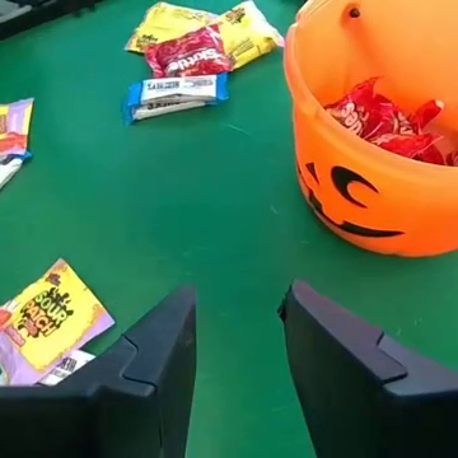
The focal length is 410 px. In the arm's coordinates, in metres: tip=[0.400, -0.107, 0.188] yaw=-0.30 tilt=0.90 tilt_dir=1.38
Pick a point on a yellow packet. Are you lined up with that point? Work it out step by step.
Yellow packet: pixel (251, 37)
Where the gripper would land, going straight down: (259, 401)
Error right in the image ~ 0.014 m
Error up in the image ~ 0.344 m
Image right, in the arm's axes = (cos(yaw), sin(yaw)) = (cos(-0.30), sin(-0.30)) = (0.955, -0.296)
Image up, in the arm's axes = (-sin(yaw), cos(yaw)) = (0.296, 0.955)
Move = error right * image right + error up * image up = 0.014 * (0.955, -0.296) + 0.344 * (0.296, 0.955) = (0.115, 0.324) m
New position = tip + move = (0.400, -0.107) + (0.115, 0.324) = (0.515, 0.217) m
Distance to move = sqrt(0.115**2 + 0.324**2) = 0.344 m
Lined up (within 0.02 m)? 0.344 >= 0.02, so no
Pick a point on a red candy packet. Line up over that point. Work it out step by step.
Red candy packet: pixel (188, 56)
Where the gripper would land, going straight down: (259, 401)
Error right in the image ~ -0.051 m
Error up in the image ~ 0.324 m
Image right, in the arm's axes = (cos(yaw), sin(yaw)) = (cos(-0.30), sin(-0.30)) = (0.955, -0.296)
Image up, in the arm's axes = (-sin(yaw), cos(yaw)) = (0.296, 0.955)
Move = error right * image right + error up * image up = -0.051 * (0.955, -0.296) + 0.324 * (0.296, 0.955) = (0.047, 0.325) m
New position = tip + move = (0.400, -0.107) + (0.047, 0.325) = (0.447, 0.218) m
Distance to move = sqrt(0.047**2 + 0.325**2) = 0.328 m
Lined up before moving (within 0.02 m)? 0.328 >= 0.02, so no
